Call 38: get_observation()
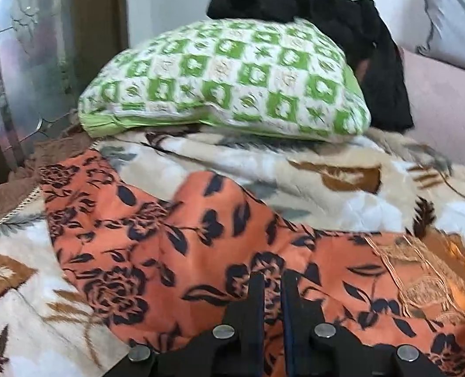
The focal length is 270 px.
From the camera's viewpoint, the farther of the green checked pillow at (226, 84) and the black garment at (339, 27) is the black garment.
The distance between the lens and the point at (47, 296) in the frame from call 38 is 0.202 m.
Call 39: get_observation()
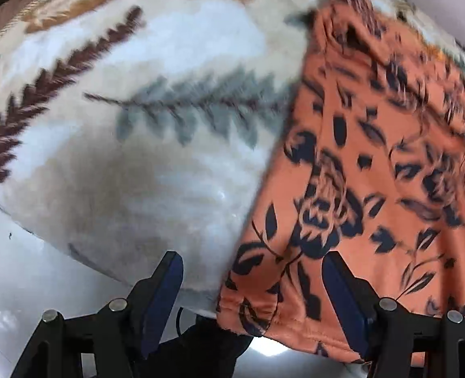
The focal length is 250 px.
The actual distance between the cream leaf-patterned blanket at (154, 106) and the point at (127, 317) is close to 0.135 m.
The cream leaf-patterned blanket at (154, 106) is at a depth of 0.160 m.
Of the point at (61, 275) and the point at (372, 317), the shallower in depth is the point at (372, 317).
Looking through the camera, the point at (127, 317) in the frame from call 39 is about 0.069 m away.
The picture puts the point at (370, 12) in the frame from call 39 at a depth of 0.225 m.
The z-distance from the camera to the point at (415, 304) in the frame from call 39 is 0.143 m.
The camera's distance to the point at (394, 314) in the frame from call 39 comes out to 0.061 m.
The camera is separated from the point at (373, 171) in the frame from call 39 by 0.163 m.
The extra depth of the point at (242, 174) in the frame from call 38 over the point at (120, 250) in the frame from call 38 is 0.101 m.
